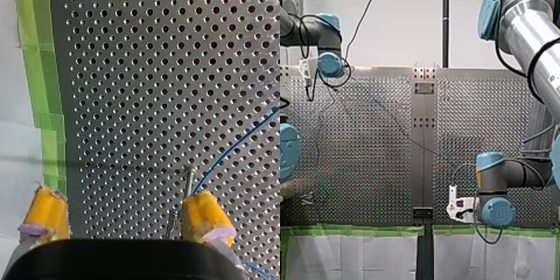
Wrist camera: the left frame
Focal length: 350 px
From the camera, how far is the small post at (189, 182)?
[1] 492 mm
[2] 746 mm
[1] 492 mm
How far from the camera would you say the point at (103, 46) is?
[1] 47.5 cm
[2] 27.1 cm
[1] 47.5 cm
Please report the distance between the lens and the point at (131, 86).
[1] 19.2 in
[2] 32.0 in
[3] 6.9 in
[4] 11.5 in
[1] 19.2 in
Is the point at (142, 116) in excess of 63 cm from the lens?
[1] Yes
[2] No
[2] No
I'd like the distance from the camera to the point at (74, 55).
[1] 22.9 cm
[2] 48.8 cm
[2] 48.8 cm
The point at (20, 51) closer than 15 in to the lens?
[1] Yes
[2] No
[2] No
